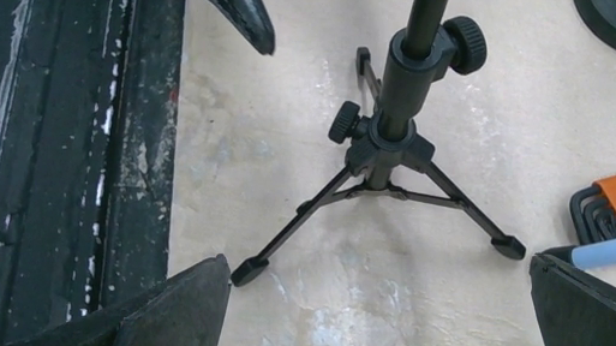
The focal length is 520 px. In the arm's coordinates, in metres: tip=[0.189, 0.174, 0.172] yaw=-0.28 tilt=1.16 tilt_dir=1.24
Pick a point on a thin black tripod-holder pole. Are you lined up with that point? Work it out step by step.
Thin black tripod-holder pole: pixel (436, 46)
Going straight down, the gripper lands at: (347, 326)
Gap right in the picture ≈ 0.020 m
Gap up in the picture ≈ 0.079 m
Picture right, in the arm's axes = (cos(yaw), sin(yaw)) = (cos(-0.28), sin(-0.28)) = (0.961, -0.276)
Picture up, in the arm's axes = (-sin(yaw), cos(yaw)) = (0.276, 0.961)
Move = gap right · picture right + gap up · picture up = 0.020 · (0.961, -0.276) + 0.079 · (0.276, 0.961) = (0.041, 0.070) m
Target = tip + move = (0.189, 0.174) + (0.041, 0.070) = (0.230, 0.244) m
Length of the move = √(0.041² + 0.070²) = 0.081 m
Lined up (within 0.02 m)? 0.081 ≥ 0.02, so no
